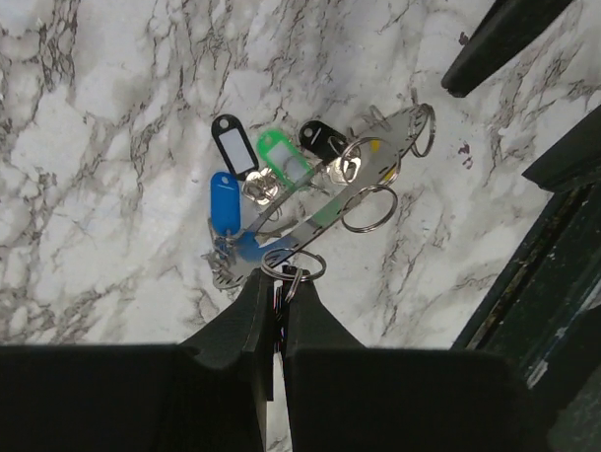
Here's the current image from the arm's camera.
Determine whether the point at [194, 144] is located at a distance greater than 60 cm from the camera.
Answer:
no
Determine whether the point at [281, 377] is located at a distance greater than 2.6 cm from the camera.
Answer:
yes
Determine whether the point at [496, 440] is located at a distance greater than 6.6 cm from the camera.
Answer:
no
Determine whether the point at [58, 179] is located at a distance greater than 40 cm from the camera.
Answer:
no
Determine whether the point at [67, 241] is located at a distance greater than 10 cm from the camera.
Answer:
yes
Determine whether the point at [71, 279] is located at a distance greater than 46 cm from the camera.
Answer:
no
